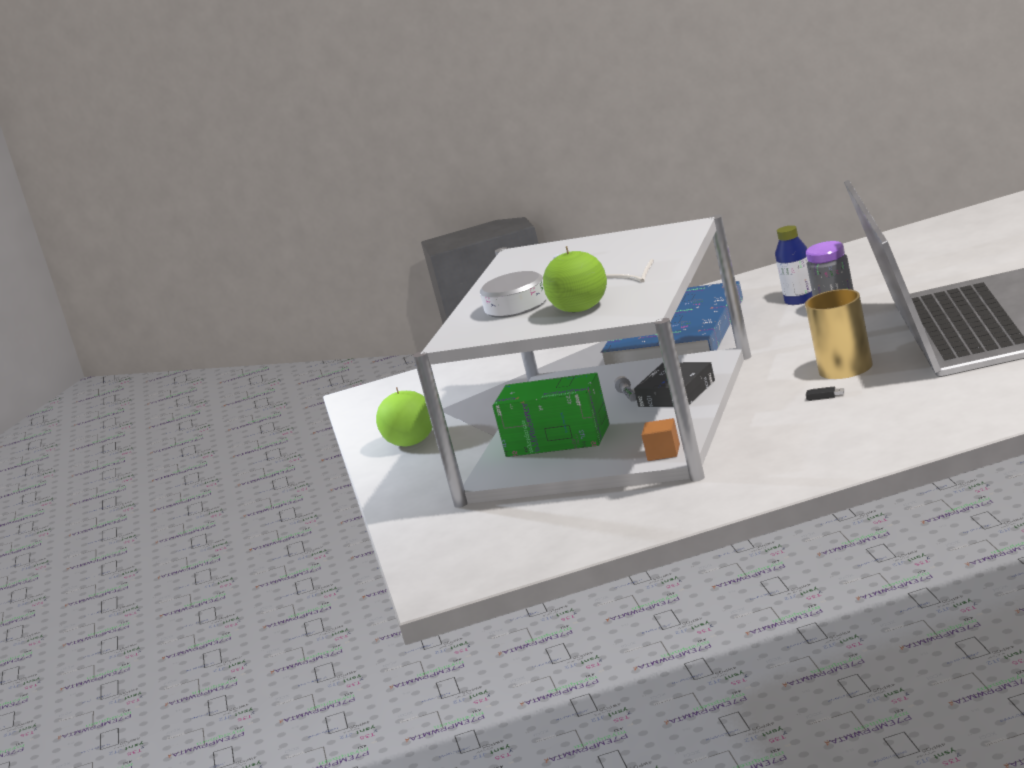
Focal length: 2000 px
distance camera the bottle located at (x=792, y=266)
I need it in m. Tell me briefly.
Relative to the camera, the bottle located at (x=792, y=266) sits at a depth of 2.99 meters.

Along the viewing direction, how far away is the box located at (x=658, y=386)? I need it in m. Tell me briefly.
In this image, the depth of the box located at (x=658, y=386) is roughly 2.71 meters.

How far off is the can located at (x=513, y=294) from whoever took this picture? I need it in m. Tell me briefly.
The range from the camera to the can located at (x=513, y=294) is 2.57 meters.

